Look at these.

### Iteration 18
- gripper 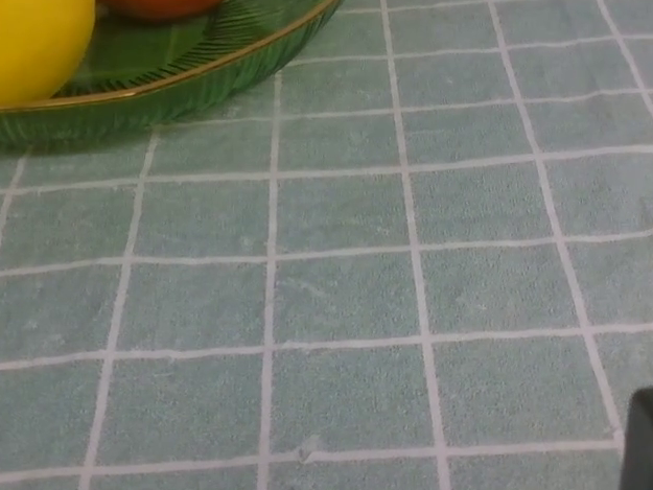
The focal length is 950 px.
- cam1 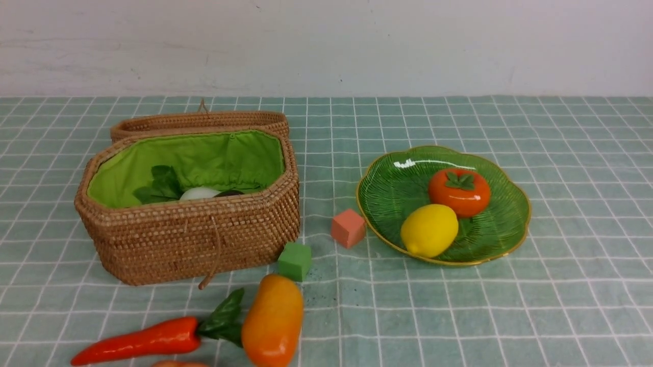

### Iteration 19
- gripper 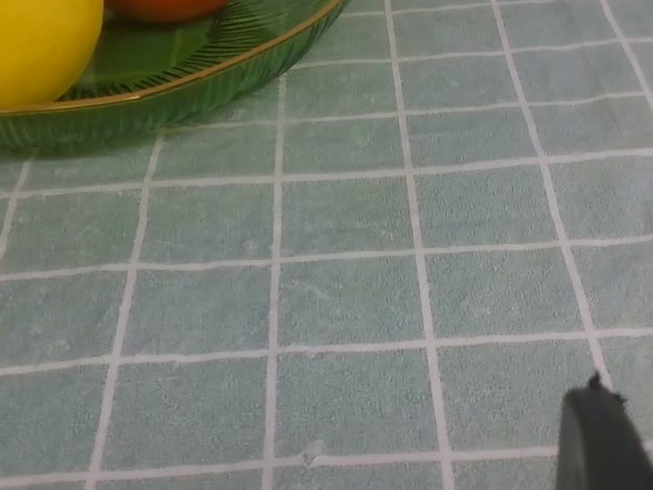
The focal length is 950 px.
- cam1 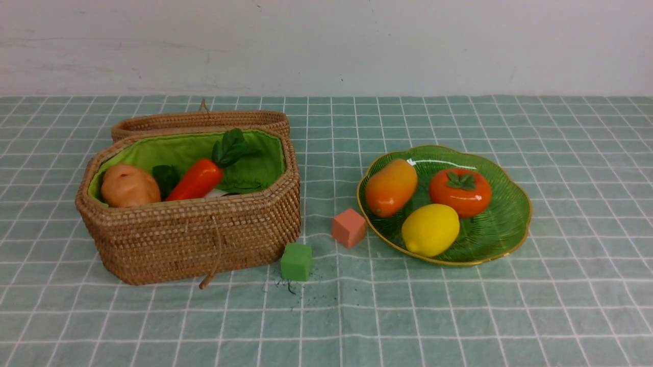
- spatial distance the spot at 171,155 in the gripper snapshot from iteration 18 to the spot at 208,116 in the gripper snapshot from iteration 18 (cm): 2.7
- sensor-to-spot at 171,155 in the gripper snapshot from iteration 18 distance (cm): 35.9
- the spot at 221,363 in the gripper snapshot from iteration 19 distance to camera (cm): 28.5
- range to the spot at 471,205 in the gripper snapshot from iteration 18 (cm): 32.7
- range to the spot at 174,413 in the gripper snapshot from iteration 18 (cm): 27.2
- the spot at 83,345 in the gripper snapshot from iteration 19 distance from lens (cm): 29.4
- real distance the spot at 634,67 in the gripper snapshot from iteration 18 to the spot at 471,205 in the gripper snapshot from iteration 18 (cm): 10.8
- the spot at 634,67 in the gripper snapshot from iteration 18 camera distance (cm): 38.1
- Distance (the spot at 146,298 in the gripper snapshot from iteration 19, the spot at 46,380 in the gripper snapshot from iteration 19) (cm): 4.1
